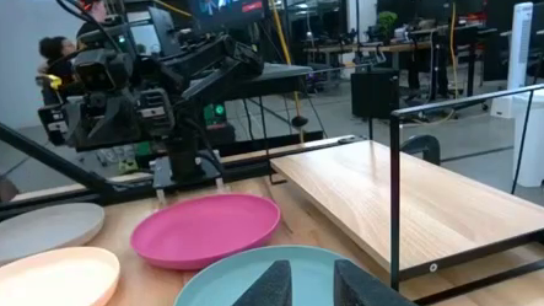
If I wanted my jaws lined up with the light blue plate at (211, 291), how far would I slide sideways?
left 3.4 in
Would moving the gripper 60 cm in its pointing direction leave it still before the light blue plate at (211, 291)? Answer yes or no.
no
